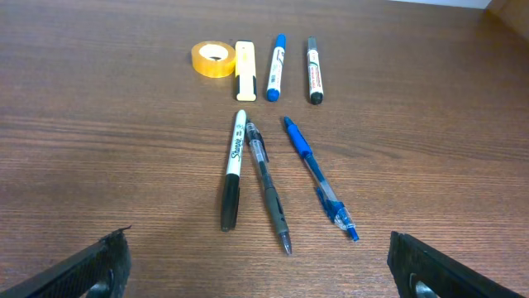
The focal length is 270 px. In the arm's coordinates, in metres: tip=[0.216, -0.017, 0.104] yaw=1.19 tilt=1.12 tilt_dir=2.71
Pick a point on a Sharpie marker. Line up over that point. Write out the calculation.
Sharpie marker: pixel (230, 195)
Where the gripper would land: below the picture
Error right in the picture ≈ -0.017 m
Error up in the picture ≈ 0.079 m
Picture right, in the arm's axes = (cos(yaw), sin(yaw)) = (cos(1.19), sin(1.19)) = (0.372, 0.928)
Picture up, in the arm's axes = (-sin(yaw), cos(yaw)) = (-0.928, 0.372)
Move = error right * picture right + error up * picture up = -0.017 * (0.372, 0.928) + 0.079 * (-0.928, 0.372) = (-0.080, 0.014) m
Goal = tip + move = (0.216, -0.017) + (-0.080, 0.014) = (0.136, -0.003) m
Length of the move = sqrt((-0.080)^2 + 0.014^2) = 0.081 m
Lined up before the move (within 0.02 m)? 0.081 >= 0.02, so no
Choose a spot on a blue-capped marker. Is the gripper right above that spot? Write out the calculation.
Blue-capped marker: pixel (278, 56)
Where the gripper would land: below the picture
Error right in the picture ≈ 0.029 m
Error up in the picture ≈ 0.286 m
Picture right, in the arm's axes = (cos(yaw), sin(yaw)) = (cos(1.19), sin(1.19)) = (0.372, 0.928)
Picture up, in the arm's axes = (-sin(yaw), cos(yaw)) = (-0.928, 0.372)
Move = error right * picture right + error up * picture up = 0.029 * (0.372, 0.928) + 0.286 * (-0.928, 0.372) = (-0.255, 0.133) m
Goal = tip + move = (0.216, -0.017) + (-0.255, 0.133) = (-0.039, 0.116) m
Length of the move = sqrt((-0.255)^2 + 0.133^2) = 0.288 m
Lined up (within 0.02 m)? 0.288 >= 0.02, so no
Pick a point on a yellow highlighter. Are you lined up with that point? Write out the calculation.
Yellow highlighter: pixel (245, 50)
Where the gripper would land: below the picture
Error right in the picture ≈ -0.015 m
Error up in the picture ≈ 0.296 m
Picture right, in the arm's axes = (cos(yaw), sin(yaw)) = (cos(1.19), sin(1.19)) = (0.372, 0.928)
Picture up, in the arm's axes = (-sin(yaw), cos(yaw)) = (-0.928, 0.372)
Move = error right * picture right + error up * picture up = -0.015 * (0.372, 0.928) + 0.296 * (-0.928, 0.372) = (-0.280, 0.096) m
Goal = tip + move = (0.216, -0.017) + (-0.280, 0.096) = (-0.064, 0.079) m
Length of the move = sqrt((-0.280)^2 + 0.096^2) = 0.296 m
Lined up (within 0.02 m)? 0.296 >= 0.02, so no
